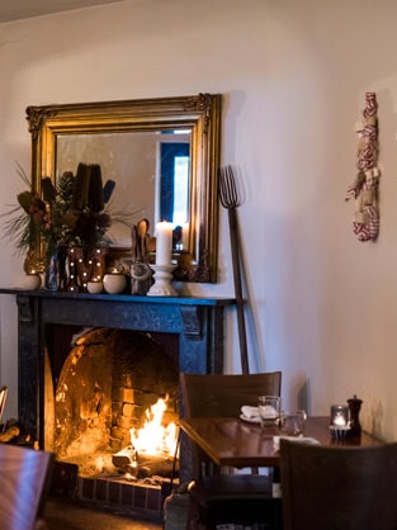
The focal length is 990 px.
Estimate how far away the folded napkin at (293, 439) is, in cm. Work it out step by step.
Opposite edges: (272, 447), (317, 440)
Physical size ≈ 15.5 cm
Size in the image = √((317 - 272)² + (447 - 440)²) = 46 px
Distance from the camera = focal length · physical size / size in the image = 990 · 15.5 / 46 = 333.6 cm
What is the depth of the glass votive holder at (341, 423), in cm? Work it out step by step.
Opposite edges: (341, 404), (340, 438)
Physical size ≈ 12.5 cm
Size in the image = √((341 - 340)² + (438 - 404)²) = 34 px
Distance from the camera = focal length · physical size / size in the image = 990 · 12.5 / 34 = 364.0 cm
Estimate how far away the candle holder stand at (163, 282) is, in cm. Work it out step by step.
Opposite edges: (161, 264), (161, 296)
Physical size ≈ 16.7 cm
Size in the image = 296 - 264 = 32 px
Distance from the camera = focal length · physical size / size in the image = 990 · 16.7 / 32 = 516.7 cm
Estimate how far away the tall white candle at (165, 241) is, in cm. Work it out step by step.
Opposite edges: (165, 221), (162, 265)
Physical size ≈ 23.1 cm
Size in the image = √((165 - 162)² + (265 - 221)²) = 44 px
Distance from the camera = focal length · physical size / size in the image = 990 · 23.1 / 44 = 519.8 cm
